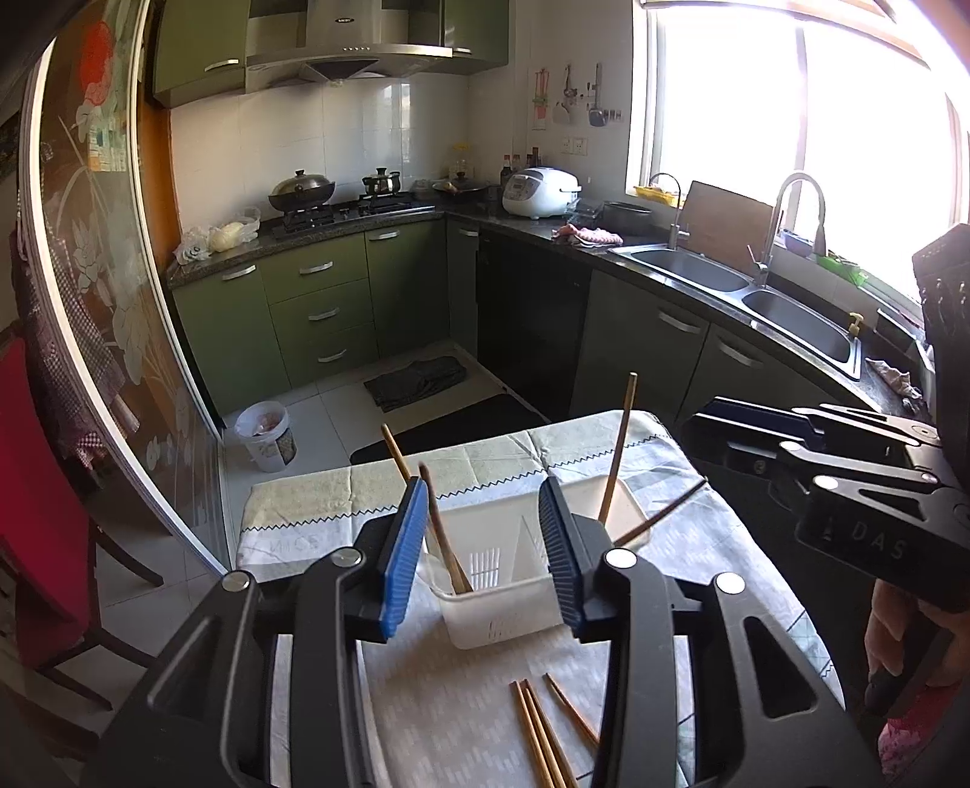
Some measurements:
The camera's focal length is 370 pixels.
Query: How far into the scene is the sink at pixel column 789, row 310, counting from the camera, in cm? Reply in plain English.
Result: In this image, the depth of the sink at pixel column 789, row 310 is roughly 83.3 centimetres.
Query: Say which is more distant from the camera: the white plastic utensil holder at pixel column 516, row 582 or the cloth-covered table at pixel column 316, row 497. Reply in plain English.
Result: Given the white plastic utensil holder at pixel column 516, row 582 and the cloth-covered table at pixel column 316, row 497, the farther one from the lens is the cloth-covered table.
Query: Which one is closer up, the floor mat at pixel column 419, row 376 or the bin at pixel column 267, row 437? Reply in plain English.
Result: Of the floor mat at pixel column 419, row 376 and the bin at pixel column 267, row 437, the shallower in depth is the bin.
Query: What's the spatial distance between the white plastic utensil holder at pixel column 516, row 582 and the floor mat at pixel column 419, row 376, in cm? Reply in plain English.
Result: A string stretched from the white plastic utensil holder at pixel column 516, row 582 to the floor mat at pixel column 419, row 376 would measure 167.4 centimetres.
